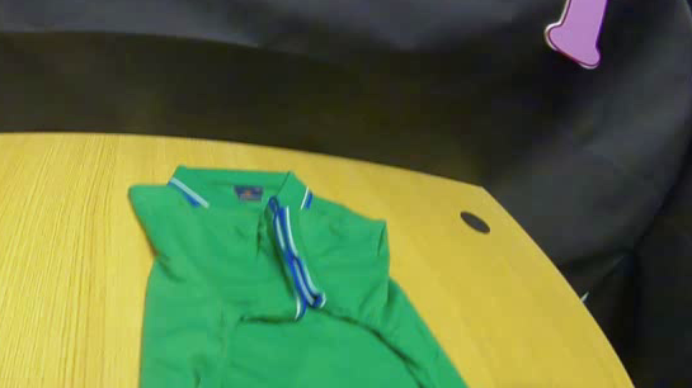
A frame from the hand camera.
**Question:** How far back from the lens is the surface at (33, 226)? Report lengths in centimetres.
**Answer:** Approx. 29.5 cm.

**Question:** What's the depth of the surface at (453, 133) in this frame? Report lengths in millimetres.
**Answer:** Approx. 686 mm.

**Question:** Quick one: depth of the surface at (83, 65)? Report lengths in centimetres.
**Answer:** Approx. 38.6 cm.

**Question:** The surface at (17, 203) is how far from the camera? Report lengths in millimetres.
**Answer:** Approx. 313 mm.

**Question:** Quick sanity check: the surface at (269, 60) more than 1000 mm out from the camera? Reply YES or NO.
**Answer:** NO.

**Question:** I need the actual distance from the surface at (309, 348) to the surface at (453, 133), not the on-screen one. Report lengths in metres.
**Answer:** Approx. 0.513 m.

